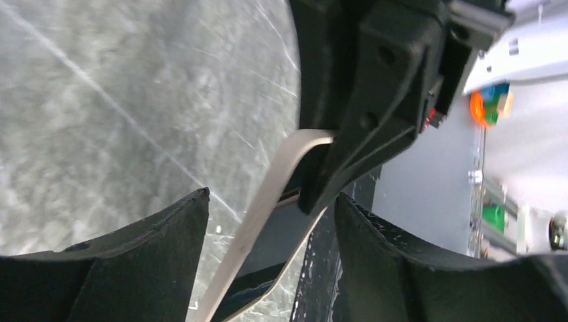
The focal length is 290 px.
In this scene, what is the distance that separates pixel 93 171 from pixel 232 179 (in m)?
0.138

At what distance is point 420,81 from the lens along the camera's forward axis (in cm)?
11.1

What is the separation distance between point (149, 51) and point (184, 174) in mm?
132

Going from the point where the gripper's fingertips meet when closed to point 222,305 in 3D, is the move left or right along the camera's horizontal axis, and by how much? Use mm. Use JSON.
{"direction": "left", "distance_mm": 30}

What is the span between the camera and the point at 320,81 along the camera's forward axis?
0.130 m

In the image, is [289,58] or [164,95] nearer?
[164,95]

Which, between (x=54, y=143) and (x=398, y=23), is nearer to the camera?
(x=398, y=23)

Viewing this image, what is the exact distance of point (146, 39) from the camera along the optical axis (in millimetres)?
296

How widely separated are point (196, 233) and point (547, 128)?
5.526 ft

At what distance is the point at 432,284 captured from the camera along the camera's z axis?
2.02 inches

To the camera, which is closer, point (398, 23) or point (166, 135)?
point (398, 23)

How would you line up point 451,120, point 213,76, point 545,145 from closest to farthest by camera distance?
point 213,76 → point 451,120 → point 545,145

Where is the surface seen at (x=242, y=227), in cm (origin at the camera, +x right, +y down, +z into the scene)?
(-2.0, 3.1, 14.0)

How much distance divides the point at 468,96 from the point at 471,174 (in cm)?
21.6

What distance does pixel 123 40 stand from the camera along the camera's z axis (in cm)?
28.4

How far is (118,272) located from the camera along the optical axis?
0.068m

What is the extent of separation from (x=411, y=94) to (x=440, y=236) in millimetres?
596

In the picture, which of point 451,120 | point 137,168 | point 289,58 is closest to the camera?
point 137,168

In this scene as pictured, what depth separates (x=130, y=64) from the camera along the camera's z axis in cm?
28.5

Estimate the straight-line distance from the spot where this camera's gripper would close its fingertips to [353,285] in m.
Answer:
0.060

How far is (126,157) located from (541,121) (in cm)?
159.9

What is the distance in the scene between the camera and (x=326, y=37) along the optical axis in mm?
113

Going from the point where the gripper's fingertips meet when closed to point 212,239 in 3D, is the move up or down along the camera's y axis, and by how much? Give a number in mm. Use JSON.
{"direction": "down", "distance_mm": 68}

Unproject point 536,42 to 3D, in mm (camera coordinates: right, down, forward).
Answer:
(273, -129, 309)

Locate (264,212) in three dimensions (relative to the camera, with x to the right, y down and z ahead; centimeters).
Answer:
(-0.9, 2.3, 13.5)

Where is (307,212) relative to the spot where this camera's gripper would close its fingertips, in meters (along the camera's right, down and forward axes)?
(0.020, 0.011, 0.019)

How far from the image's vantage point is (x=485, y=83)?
352mm
